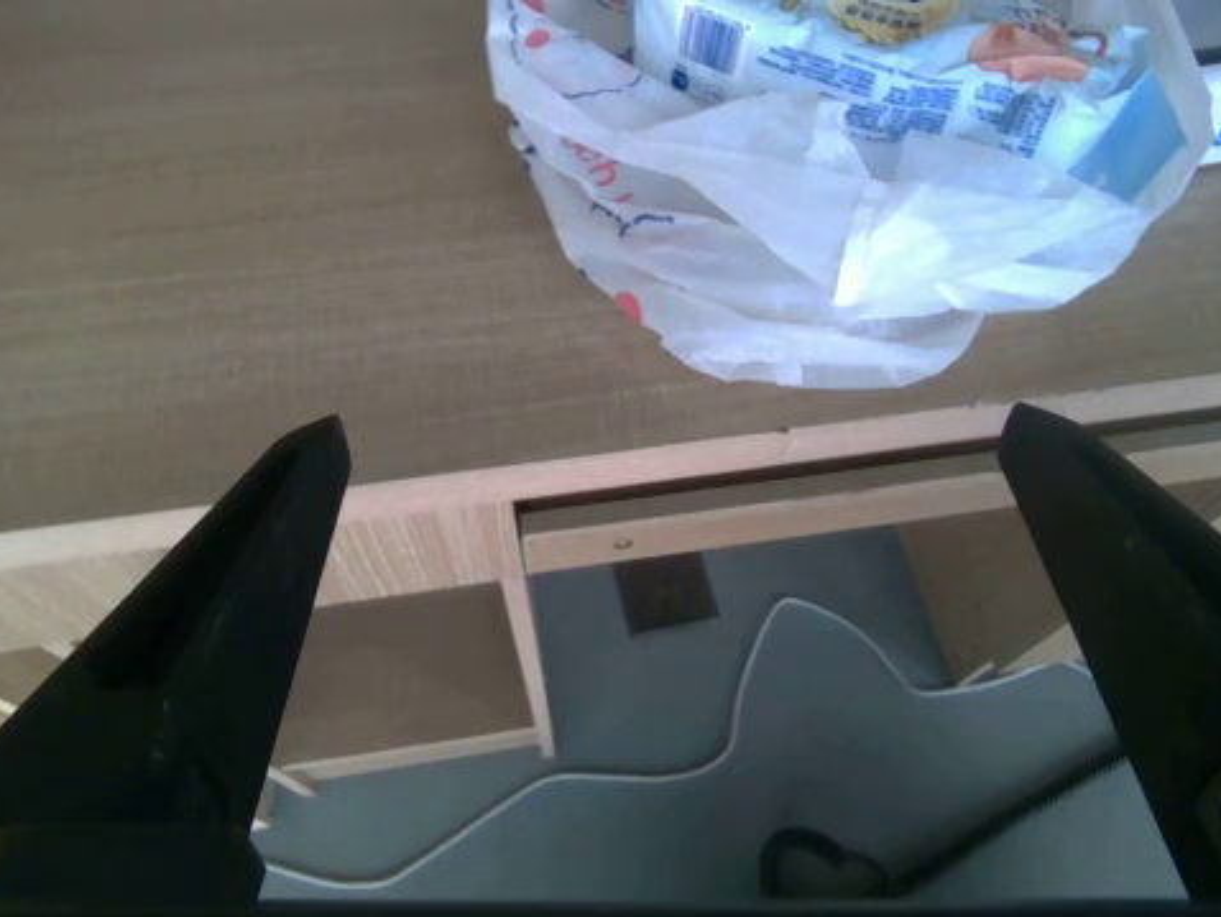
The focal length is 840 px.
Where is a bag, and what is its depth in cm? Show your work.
Position in the image: (811, 251)
Edges: (542, 194), (1178, 194)
Size in the image = 1178 - 542 = 636 px
Real size ≈ 26.1 cm
Depth = focal length × real size / size in the image = 840 × 26.1 / 636 = 34.5 cm
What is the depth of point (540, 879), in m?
0.896
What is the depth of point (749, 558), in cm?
109.8
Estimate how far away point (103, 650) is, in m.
0.082
